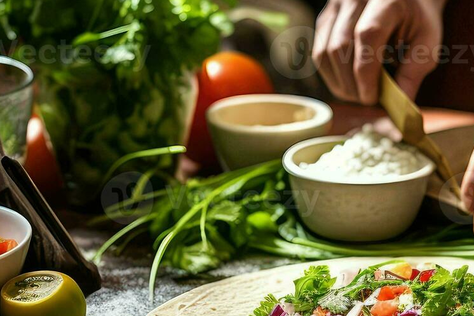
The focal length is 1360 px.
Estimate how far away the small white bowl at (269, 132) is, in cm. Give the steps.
Opposite edges: (211, 139), (331, 108)
Actual size: about 10.5 cm
Size in the image = sqrt((331 - 211)^2 + (139 - 108)^2) = 124 px
Depth = focal length * actual size / size in the image = 1360 * 10.5 / 124 = 115.2 cm
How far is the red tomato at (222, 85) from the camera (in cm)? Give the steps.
Opposite edges: (256, 60), (185, 155)
Actual size: about 11.0 cm
Size in the image = sqrt((256 - 185)^2 + (155 - 60)^2) = 119 px
Depth = focal length * actual size / size in the image = 1360 * 11.0 / 119 = 125.7 cm
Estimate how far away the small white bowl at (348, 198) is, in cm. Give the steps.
Opposite edges: (283, 169), (432, 169)
Actual size: about 11.2 cm
Size in the image = 432 - 283 = 149 px
Depth = focal length * actual size / size in the image = 1360 * 11.2 / 149 = 102.2 cm
